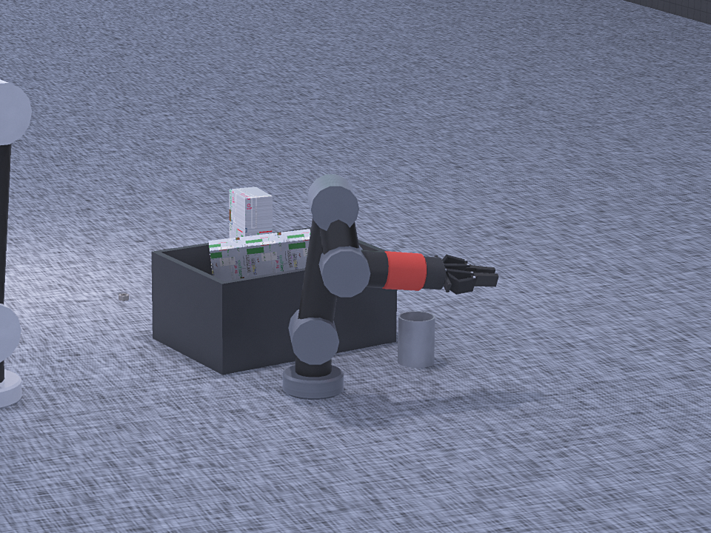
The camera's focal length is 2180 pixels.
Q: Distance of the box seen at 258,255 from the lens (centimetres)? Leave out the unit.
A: 401
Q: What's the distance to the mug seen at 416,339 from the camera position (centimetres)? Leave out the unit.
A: 395
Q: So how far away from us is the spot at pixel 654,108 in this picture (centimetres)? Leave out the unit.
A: 634
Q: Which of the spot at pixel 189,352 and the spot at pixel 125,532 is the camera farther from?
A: spot at pixel 189,352
